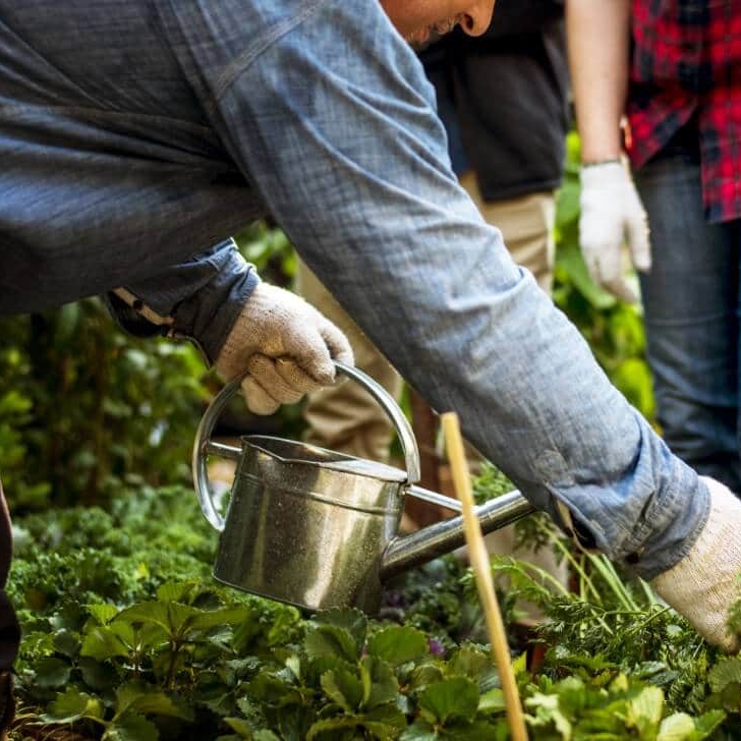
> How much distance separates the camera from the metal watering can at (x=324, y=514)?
Roughly 1.796 m.
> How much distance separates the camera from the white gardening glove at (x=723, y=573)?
Roughly 1.665 m.
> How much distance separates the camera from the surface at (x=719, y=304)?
Roughly 2.439 m.
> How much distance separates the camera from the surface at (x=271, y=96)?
Roughly 1.504 m.
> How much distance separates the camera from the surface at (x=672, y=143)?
Roughly 2.455 m.
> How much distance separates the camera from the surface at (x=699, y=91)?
Roughly 2.407 m.
